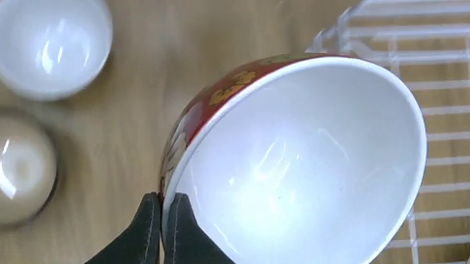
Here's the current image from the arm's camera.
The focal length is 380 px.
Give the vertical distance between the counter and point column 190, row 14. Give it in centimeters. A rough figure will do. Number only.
0

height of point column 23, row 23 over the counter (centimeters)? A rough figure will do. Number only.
4

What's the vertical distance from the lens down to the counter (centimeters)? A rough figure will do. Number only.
42

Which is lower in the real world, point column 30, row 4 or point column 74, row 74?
point column 74, row 74

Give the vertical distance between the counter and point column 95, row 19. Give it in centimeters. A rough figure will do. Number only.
5

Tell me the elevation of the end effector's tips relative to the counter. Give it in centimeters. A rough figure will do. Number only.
27

